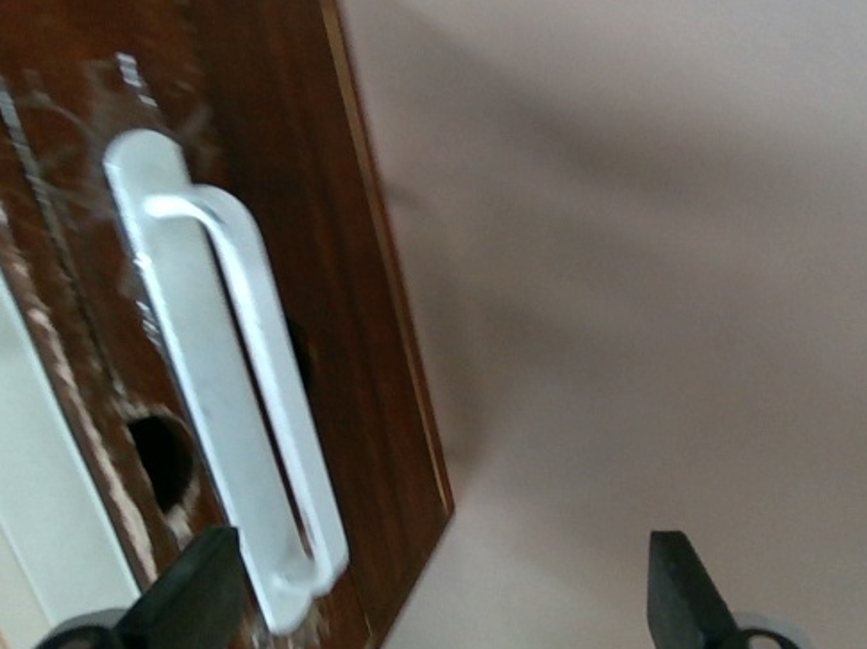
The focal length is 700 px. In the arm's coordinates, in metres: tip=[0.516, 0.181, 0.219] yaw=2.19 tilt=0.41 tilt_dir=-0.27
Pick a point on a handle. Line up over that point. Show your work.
Handle: pixel (227, 381)
Going straight down, the gripper lands at: (608, 207)
Offset right in the picture ~ -0.103 m
Offset up in the picture ~ -0.016 m
Picture right, in the arm's axes = (cos(yaw), sin(yaw)) = (cos(2.19), sin(2.19)) = (-0.580, 0.814)
Picture up, in the arm's axes = (-sin(yaw), cos(yaw)) = (-0.814, -0.580)
Move = offset right * picture right + offset up * picture up = -0.103 * (-0.580, 0.814) + (-0.016) * (-0.814, -0.580) = (0.073, -0.075) m
Target = tip + move = (0.516, 0.181) + (0.073, -0.075) = (0.589, 0.106) m
Distance to move = sqrt(0.073**2 + (-0.075)**2) = 0.105 m
Already lined up (within 0.02 m)? 0.105 >= 0.02, so no
